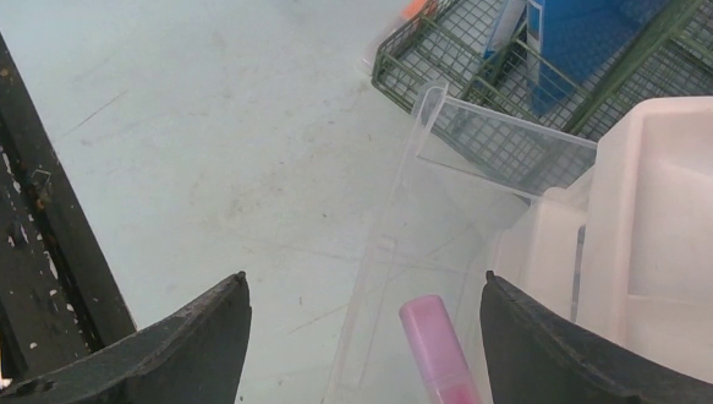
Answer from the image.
How far away does the spot at column 263, row 400 sit from the point where this was shot? In centimeters, please.
37.6
Distance of the spot at column 83, row 331 from the lens? In centimeters, please.
38.0
What's the depth of the spot at column 469, row 20 in this frame? In centimeters, please.
56.6
What's the as-the-crow-flies distance from the spot at column 83, row 331 to the spot at column 561, row 234? In centimeters, please.
33.5
How far into the scene is the spot at column 16, row 83, counting from the camera? In centimeters, please.
46.7
In this picture, how far from the camera is the spot at column 210, row 229? In centimeters, please.
42.7
